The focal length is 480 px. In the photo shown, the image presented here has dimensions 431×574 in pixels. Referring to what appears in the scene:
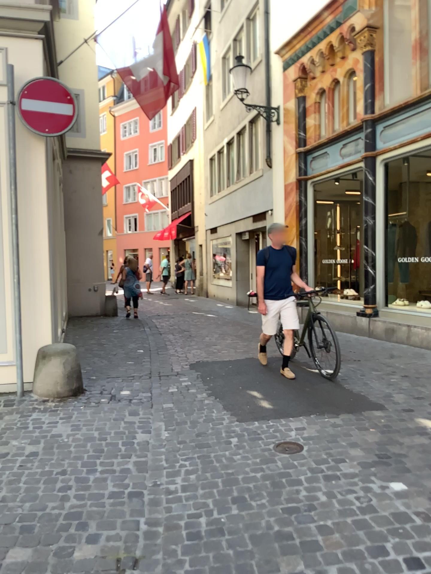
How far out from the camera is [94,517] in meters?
2.47

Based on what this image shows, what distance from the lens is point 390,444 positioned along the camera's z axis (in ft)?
10.7

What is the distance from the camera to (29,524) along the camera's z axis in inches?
94.6

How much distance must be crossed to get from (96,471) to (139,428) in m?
0.75

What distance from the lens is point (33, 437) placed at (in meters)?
3.49

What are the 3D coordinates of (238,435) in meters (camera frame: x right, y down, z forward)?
(0.16, 1.11, 3.53)

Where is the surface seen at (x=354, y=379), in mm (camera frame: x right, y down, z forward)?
(1436, 973, 4934)

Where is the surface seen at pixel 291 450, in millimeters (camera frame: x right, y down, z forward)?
(510, 1119, 3211)

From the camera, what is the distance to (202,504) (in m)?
2.59

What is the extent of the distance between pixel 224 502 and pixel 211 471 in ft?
1.26

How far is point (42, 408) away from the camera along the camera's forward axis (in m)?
4.13

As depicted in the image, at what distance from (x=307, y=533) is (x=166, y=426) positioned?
171 cm

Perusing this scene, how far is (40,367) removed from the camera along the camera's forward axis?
450cm

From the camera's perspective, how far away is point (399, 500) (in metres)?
2.53

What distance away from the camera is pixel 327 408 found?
4.05 meters
